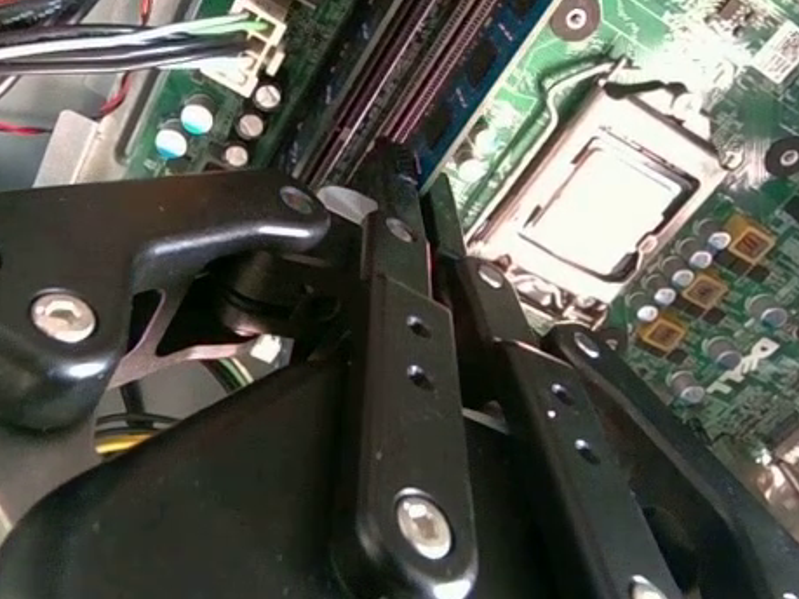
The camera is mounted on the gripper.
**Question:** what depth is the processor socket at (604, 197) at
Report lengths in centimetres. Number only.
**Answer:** 18.6

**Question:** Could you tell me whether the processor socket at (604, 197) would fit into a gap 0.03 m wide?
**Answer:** no

